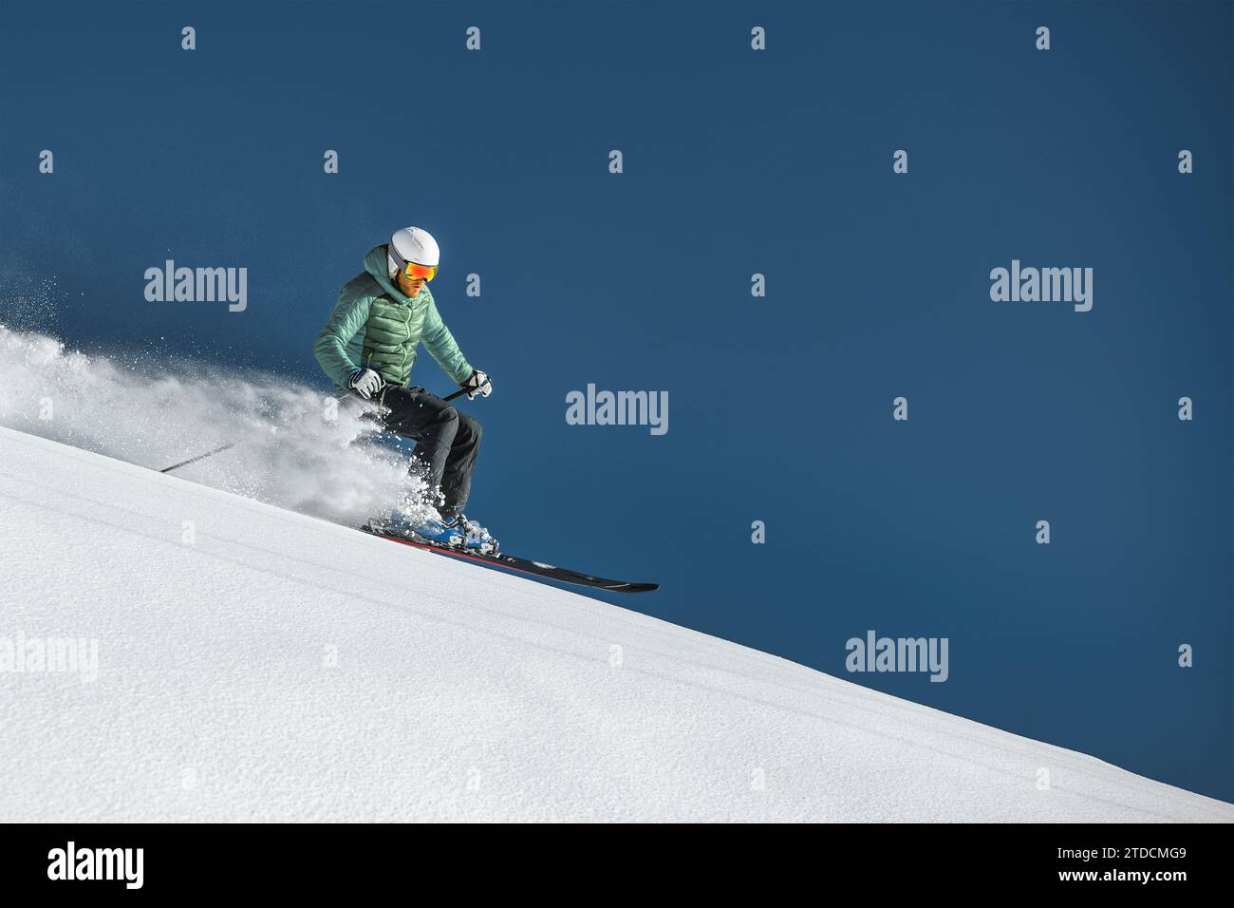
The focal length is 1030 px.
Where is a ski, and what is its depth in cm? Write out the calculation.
Position in the image: (523, 566)
Endpoints: (361, 529), (657, 588)
Apparent size = sqrt((657 - 361)^2 + (588 - 529)^2) = 302 px
Physical size: about 129.6 cm
Distance = focal length * physical size / apparent size = 1030 * 129.6 / 302 = 442.0 cm
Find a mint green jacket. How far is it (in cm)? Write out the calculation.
Position in the image: (383, 330)
Endpoints: (329, 315), (469, 364)
Apparent size = sqrt((469 - 329)^2 + (364 - 315)^2) = 148 px
Physical size: about 60.3 cm
Distance = focal length * physical size / apparent size = 1030 * 60.3 / 148 = 419.7 cm
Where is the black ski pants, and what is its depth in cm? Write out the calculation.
Position in the image: (436, 441)
Endpoints: (394, 386), (465, 505)
Apparent size = sqrt((465 - 394)^2 + (505 - 386)^2) = 139 px
Physical size: about 56.7 cm
Distance = focal length * physical size / apparent size = 1030 * 56.7 / 139 = 420.2 cm
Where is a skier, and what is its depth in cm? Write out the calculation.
Position in the image: (385, 376)
Endpoints: (373, 247), (461, 546)
Apparent size = sqrt((461 - 373)^2 + (546 - 247)^2) = 312 px
Physical size: about 126.9 cm
Distance = focal length * physical size / apparent size = 1030 * 126.9 / 312 = 418.9 cm
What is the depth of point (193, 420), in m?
5.420
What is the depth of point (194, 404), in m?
5.446
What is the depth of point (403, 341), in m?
4.296
